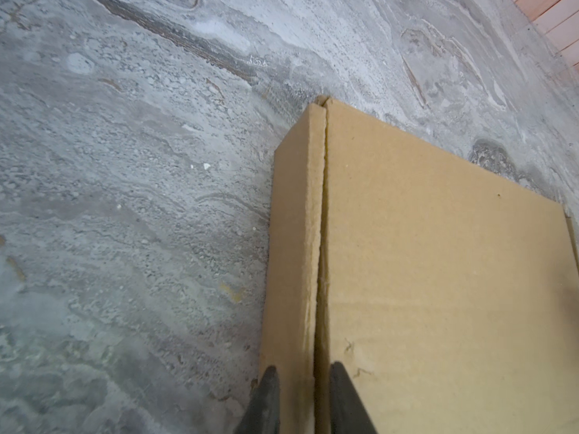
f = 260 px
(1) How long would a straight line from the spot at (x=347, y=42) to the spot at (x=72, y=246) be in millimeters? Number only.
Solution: 234
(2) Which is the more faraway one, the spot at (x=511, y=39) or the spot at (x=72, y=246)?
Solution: spot at (x=511, y=39)
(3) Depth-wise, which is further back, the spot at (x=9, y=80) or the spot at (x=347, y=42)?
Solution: spot at (x=347, y=42)
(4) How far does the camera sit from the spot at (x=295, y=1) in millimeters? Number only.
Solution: 210
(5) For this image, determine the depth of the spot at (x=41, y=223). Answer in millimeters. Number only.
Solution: 116
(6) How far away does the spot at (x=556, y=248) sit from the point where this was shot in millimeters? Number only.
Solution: 207
